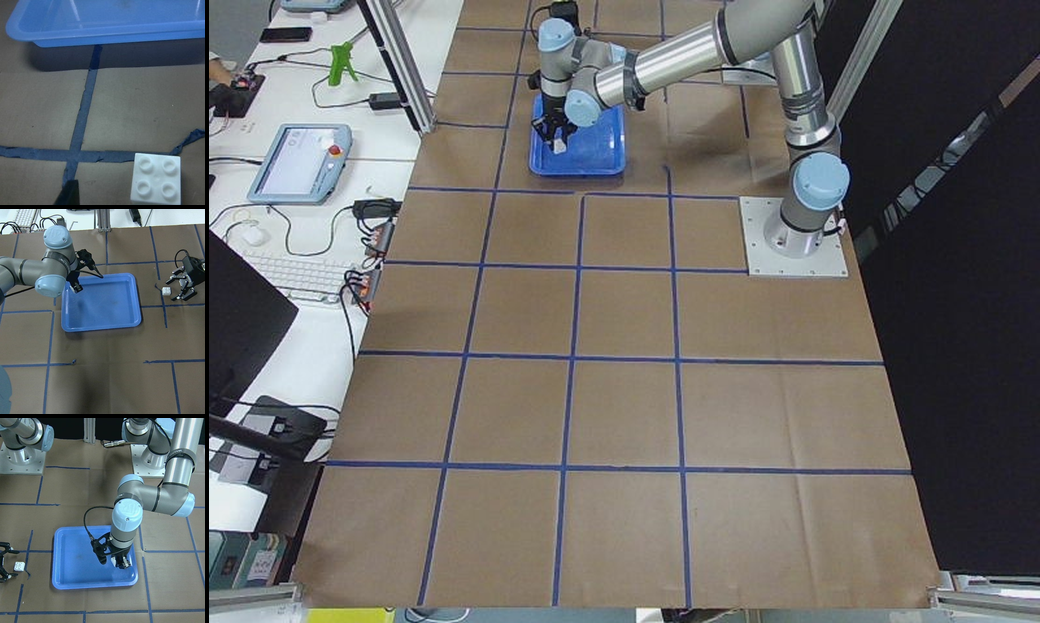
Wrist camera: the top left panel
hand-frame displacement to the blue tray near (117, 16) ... Left: 1.0 inches, up: 6.2 inches and forward: 5.5 inches
